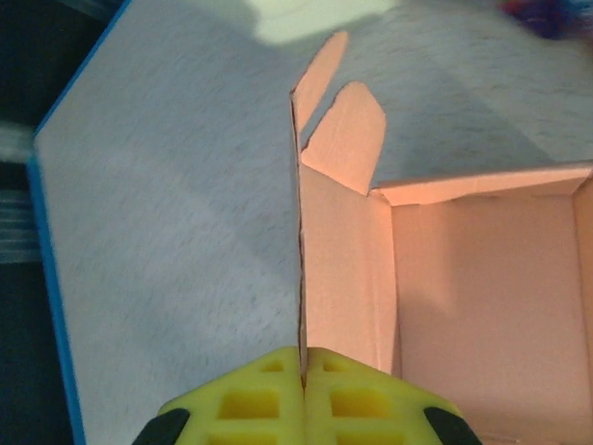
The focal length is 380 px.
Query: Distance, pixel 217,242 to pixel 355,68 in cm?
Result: 20 centimetres
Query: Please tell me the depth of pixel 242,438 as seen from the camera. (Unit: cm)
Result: 6 centimetres
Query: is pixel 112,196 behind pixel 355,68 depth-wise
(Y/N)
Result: Y
